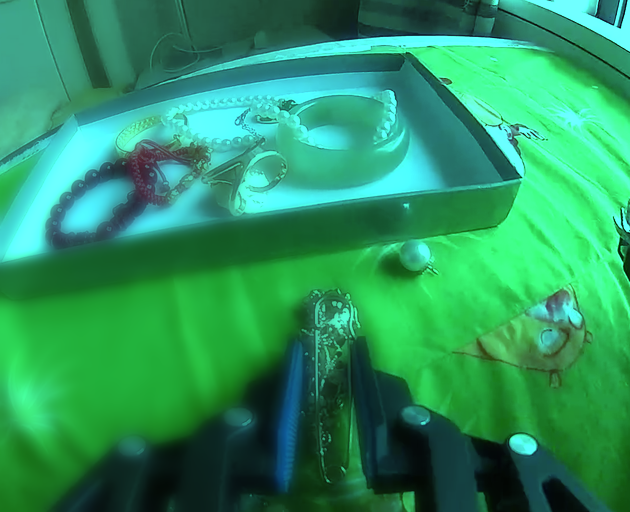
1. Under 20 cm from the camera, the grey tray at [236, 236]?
Yes
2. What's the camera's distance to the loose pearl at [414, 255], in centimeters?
14.5 cm
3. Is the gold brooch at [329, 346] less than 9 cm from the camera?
No
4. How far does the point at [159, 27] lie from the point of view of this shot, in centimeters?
73.0 cm
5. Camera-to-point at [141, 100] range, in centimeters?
24.4 cm
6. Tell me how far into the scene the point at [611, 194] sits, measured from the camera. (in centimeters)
17.7 cm
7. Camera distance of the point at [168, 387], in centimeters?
12.4 cm
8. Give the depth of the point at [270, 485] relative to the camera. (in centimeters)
6.5 cm
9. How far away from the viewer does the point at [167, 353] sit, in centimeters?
13.3 cm
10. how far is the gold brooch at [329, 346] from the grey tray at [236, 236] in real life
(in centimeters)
5.8 cm
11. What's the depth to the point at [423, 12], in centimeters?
61.3 cm
